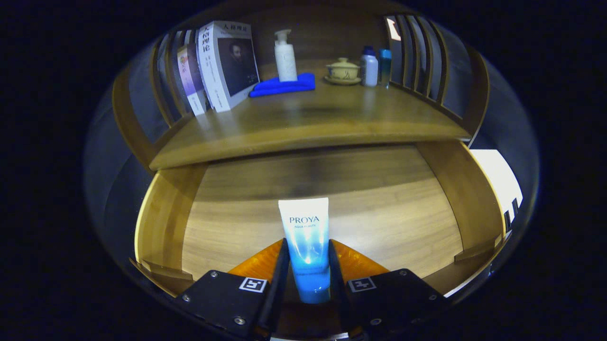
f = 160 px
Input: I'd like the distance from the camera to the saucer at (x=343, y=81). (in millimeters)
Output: It's about 281 mm away.
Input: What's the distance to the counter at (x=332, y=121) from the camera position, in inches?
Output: 6.7 in, roughly.
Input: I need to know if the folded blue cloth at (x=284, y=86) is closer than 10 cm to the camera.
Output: no
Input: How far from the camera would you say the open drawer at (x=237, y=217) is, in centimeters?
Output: Maybe 22.1 cm.
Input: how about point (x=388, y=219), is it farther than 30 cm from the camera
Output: no
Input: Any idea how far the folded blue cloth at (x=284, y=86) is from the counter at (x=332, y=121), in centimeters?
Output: My estimate is 18.5 cm.
